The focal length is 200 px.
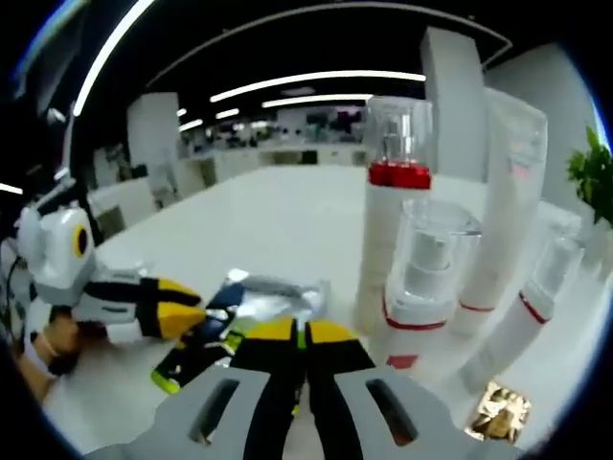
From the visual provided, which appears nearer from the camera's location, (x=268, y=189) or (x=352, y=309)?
(x=352, y=309)

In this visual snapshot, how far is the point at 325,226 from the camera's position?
328 mm

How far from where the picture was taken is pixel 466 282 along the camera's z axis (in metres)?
0.112

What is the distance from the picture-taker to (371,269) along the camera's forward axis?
0.120m

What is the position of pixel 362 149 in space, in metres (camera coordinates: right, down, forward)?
(0.687, -0.961, 2.194)

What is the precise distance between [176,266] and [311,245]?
195 mm

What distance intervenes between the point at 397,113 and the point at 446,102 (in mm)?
2606

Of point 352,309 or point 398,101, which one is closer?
point 398,101

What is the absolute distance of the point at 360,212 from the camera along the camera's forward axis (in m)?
0.375

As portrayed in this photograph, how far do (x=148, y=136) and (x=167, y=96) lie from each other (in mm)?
1024

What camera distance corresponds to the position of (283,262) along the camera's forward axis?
247mm

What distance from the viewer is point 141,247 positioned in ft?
0.974

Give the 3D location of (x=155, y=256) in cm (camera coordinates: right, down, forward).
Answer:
(-24.4, 4.2, 26.8)

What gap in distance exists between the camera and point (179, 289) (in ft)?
0.555

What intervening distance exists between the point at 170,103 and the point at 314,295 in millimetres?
4895

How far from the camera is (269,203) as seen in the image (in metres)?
0.450

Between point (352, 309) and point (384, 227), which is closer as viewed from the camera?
point (384, 227)
